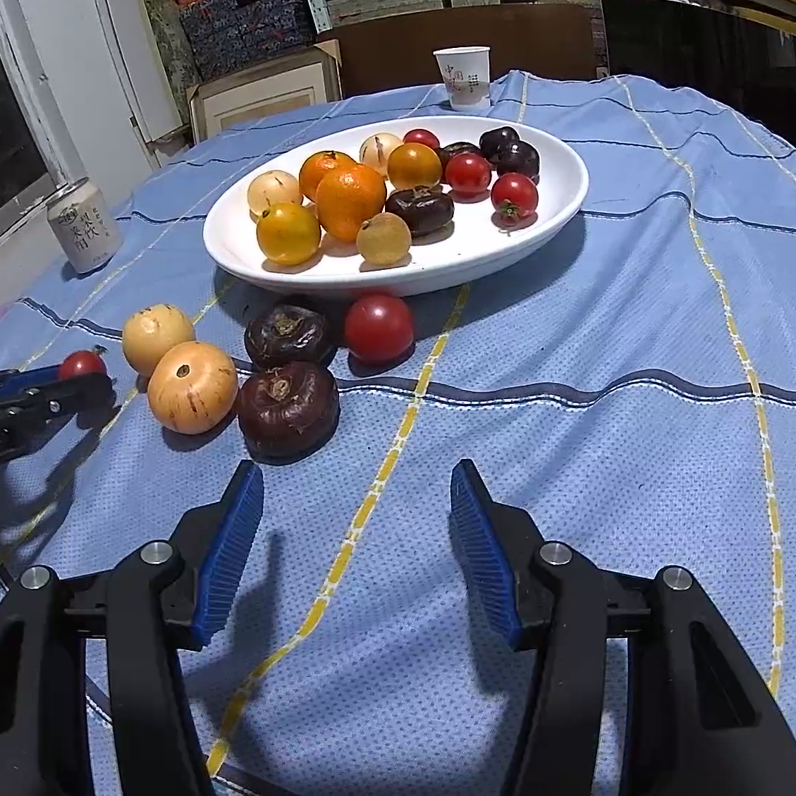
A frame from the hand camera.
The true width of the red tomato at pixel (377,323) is 30 mm.
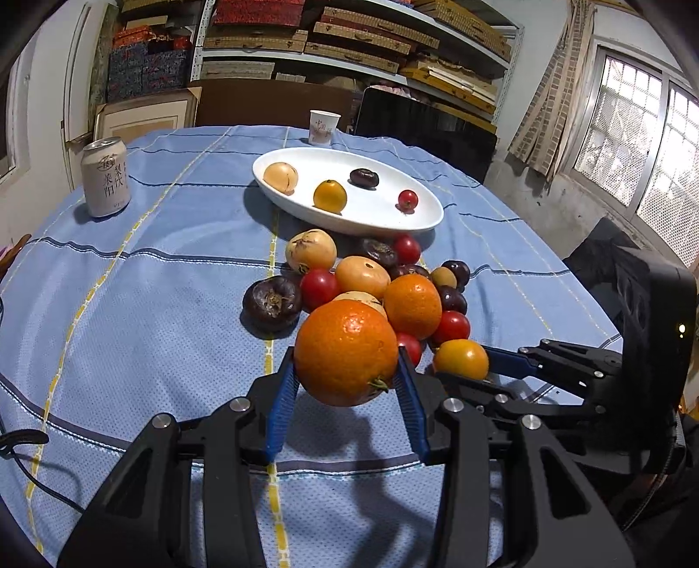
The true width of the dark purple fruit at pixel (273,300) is 40 mm.
